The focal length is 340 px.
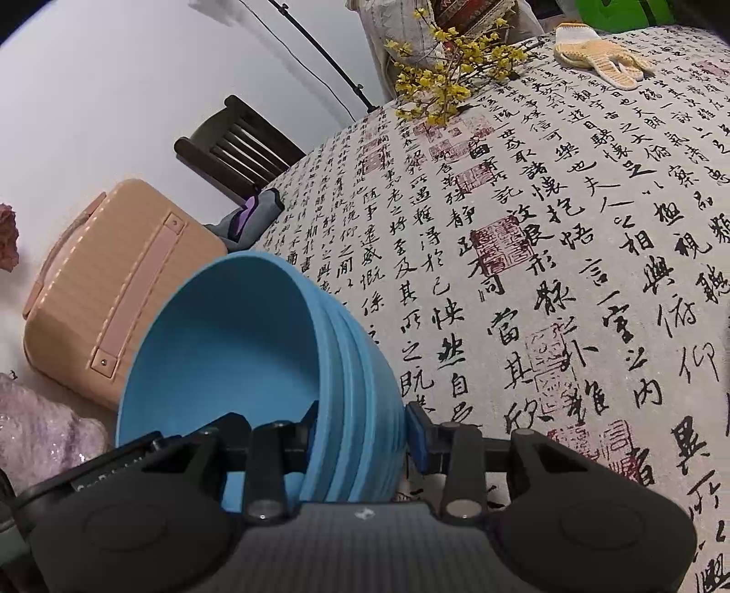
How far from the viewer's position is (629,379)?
131mm

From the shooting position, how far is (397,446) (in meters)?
0.114

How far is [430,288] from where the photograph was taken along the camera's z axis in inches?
9.57

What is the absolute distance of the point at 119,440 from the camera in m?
0.137

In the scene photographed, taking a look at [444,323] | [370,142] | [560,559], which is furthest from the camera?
[370,142]

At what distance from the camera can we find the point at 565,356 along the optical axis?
0.159m

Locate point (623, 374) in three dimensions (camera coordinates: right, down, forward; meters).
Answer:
(0.130, 0.023, 0.134)

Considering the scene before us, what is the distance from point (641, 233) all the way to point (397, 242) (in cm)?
20.4

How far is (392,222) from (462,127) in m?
0.163

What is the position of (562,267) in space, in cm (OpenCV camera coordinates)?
(12.3, -3.8, 18.4)

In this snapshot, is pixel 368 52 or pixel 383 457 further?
pixel 368 52

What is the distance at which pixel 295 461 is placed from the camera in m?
0.091

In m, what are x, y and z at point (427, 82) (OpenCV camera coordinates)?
(0.073, -0.295, 0.322)

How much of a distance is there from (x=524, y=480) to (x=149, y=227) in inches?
20.11

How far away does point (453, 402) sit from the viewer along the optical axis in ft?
0.619

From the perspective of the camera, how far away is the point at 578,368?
0.497 feet

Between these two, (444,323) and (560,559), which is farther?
(444,323)

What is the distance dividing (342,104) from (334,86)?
116mm

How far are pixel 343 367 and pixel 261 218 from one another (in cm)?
49.7

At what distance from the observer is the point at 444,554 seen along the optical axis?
44mm

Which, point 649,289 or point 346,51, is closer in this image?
point 649,289

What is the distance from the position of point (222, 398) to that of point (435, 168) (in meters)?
0.298

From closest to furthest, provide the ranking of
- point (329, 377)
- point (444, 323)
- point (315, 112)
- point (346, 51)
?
point (329, 377) → point (444, 323) → point (346, 51) → point (315, 112)
